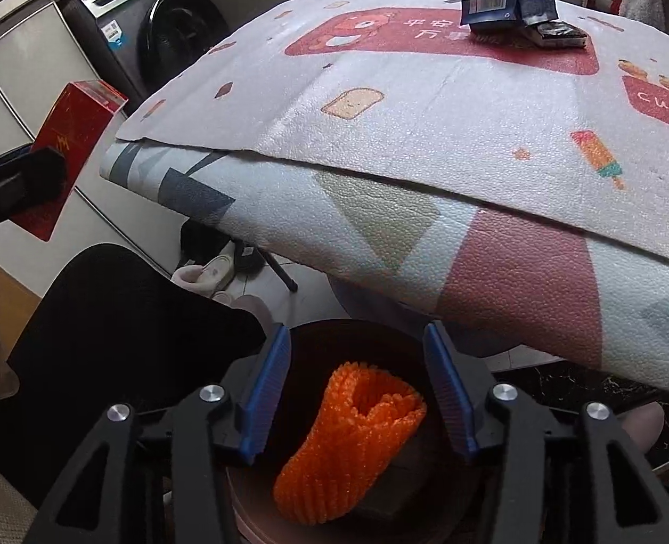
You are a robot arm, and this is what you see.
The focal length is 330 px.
viewer distance to the surface at [202, 120]: 30.8 cm
the surface at [515, 34]-to-surface at [83, 173] depth gap: 33.6 cm
camera range to the surface at [221, 243]: 89.4 cm
distance camera to the washing machine located at [155, 31]: 63.9 cm
the washing machine located at [155, 31] distance from the surface at [221, 243]: 67.1 cm
the surface at [548, 91] camera range: 18.1 cm
d(the surface at [202, 120], the surface at [604, 243]): 36.7 cm
